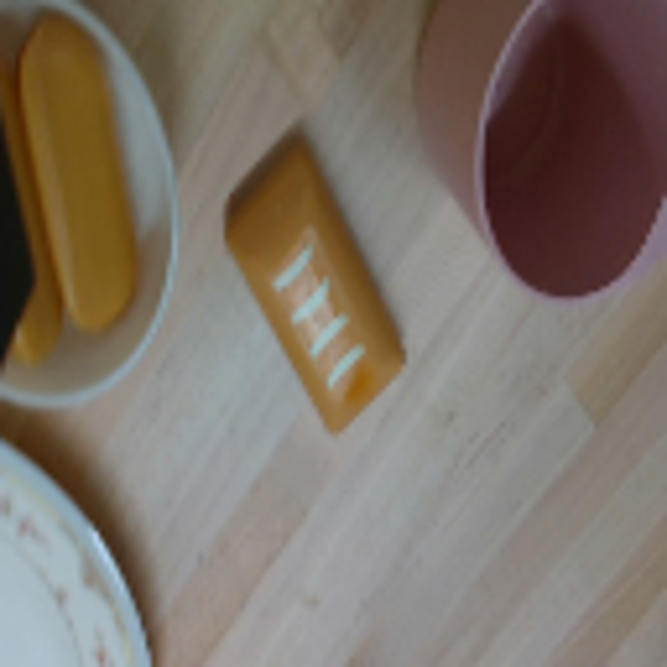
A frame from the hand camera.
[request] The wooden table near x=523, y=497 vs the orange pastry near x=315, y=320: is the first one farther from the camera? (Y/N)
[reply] Y
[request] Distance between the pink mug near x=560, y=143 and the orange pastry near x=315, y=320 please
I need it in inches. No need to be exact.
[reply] Going straight from the pink mug near x=560, y=143 to the orange pastry near x=315, y=320 covers 5 in.
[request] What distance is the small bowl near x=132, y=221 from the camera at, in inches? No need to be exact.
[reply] From where the picture was taken, the small bowl near x=132, y=221 is about 11 in away.
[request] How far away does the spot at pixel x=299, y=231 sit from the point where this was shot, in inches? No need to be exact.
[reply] The range from the camera to the spot at pixel x=299, y=231 is 11 in.
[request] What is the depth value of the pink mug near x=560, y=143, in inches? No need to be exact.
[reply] The camera is separated from the pink mug near x=560, y=143 by 12 in.
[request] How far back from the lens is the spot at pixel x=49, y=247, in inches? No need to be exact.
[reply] The distance between the lens and the spot at pixel x=49, y=247 is 11 in.
